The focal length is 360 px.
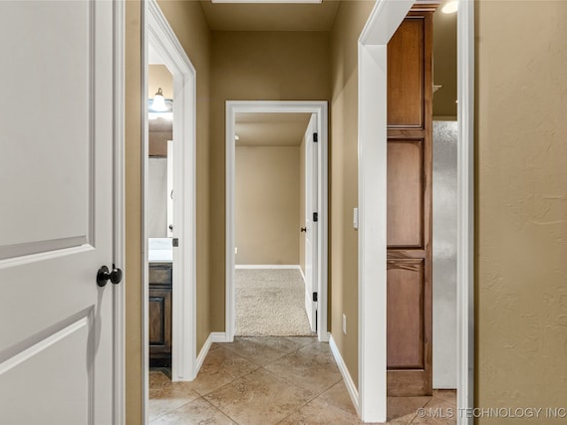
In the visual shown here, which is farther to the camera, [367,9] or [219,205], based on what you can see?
[219,205]

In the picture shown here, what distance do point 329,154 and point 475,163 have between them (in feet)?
7.45

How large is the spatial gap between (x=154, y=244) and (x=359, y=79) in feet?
6.97

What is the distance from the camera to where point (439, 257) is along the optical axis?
2352 mm

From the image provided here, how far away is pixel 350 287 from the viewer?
7.77 feet

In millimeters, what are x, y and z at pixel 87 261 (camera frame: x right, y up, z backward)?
(-609, -152, -1105)

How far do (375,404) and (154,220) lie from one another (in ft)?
7.33

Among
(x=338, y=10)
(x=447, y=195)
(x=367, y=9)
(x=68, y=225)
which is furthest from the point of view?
(x=338, y=10)

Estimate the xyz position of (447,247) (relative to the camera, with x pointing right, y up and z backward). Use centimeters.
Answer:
(107, -23, -235)

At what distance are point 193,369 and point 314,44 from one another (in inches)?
112

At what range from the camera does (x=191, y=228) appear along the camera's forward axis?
2.45 meters

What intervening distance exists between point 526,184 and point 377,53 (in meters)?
1.49

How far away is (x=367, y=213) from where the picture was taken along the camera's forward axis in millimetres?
1981

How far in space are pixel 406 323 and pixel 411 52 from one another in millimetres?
1710

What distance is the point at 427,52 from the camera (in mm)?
2253

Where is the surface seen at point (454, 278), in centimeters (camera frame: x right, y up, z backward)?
(113, -43, -237)

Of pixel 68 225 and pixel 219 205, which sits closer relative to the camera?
pixel 68 225

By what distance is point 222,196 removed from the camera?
10.4 feet

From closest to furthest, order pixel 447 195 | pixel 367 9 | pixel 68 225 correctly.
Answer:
pixel 68 225, pixel 367 9, pixel 447 195

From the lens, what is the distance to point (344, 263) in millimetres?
2557

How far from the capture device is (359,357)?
2.06 m

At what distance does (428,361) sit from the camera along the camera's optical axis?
228 cm

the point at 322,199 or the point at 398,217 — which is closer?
the point at 398,217
